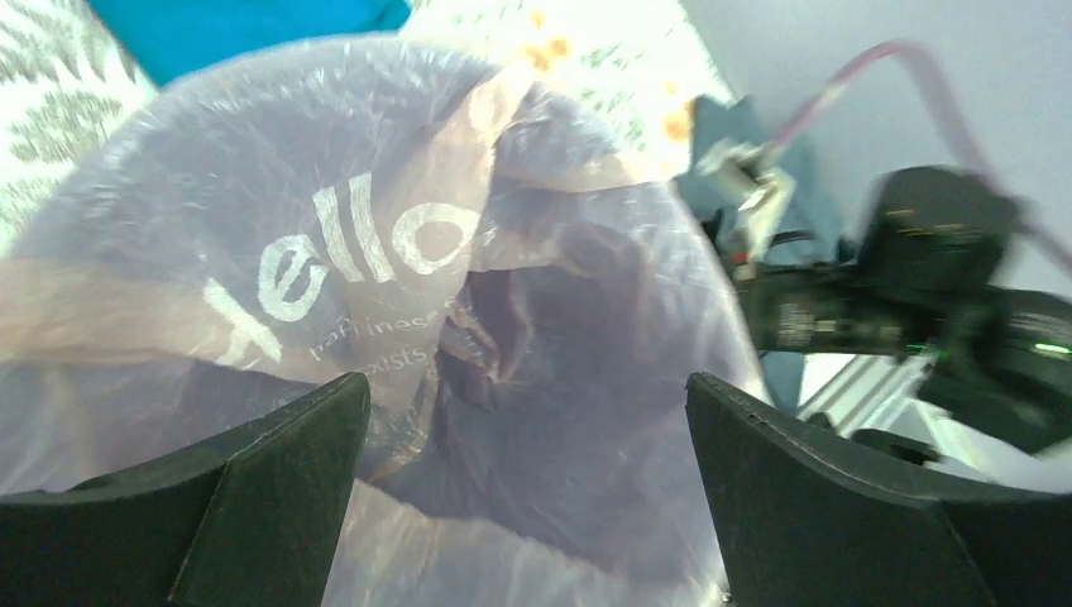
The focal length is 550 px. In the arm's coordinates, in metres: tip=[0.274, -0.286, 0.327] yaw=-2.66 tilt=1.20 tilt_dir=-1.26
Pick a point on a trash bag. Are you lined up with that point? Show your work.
Trash bag: at (363, 209)
Spot straight below the gripper: (370, 435)
Offset right in the image: about -0.041 m
Offset up in the image: about 0.077 m
Image right, in the arm's axes = (cos(yaw), sin(yaw)) = (cos(-2.66), sin(-2.66)) = (-0.886, -0.463)
Image up, in the arm's axes = (-sin(yaw), cos(yaw)) = (0.463, -0.886)
Move = offset right * image right + offset up * image up = -0.041 * (-0.886, -0.463) + 0.077 * (0.463, -0.886) = (0.072, -0.049) m
Target = tip + move = (0.274, -0.286) + (0.072, -0.049) = (0.346, -0.335) m
Distance to move = sqrt(0.072^2 + (-0.049)^2) = 0.087 m
Lined up (within 0.02 m)? 0.087 >= 0.02, so no
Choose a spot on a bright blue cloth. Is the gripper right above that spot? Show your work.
Bright blue cloth: at (180, 34)
Spot straight below the gripper: (370, 435)
Offset right in the image: about -0.171 m
Offset up in the image: about 0.292 m
Image right, in the arm's axes = (cos(yaw), sin(yaw)) = (cos(-2.66), sin(-2.66)) = (-0.886, -0.463)
Image up, in the arm's axes = (-sin(yaw), cos(yaw)) = (0.463, -0.886)
Move = offset right * image right + offset up * image up = -0.171 * (-0.886, -0.463) + 0.292 * (0.463, -0.886) = (0.287, -0.180) m
Target = tip + move = (0.274, -0.286) + (0.287, -0.180) = (0.561, -0.466) m
Distance to move = sqrt(0.287^2 + (-0.180)^2) = 0.339 m
Lined up (within 0.02 m)? 0.339 >= 0.02, so no
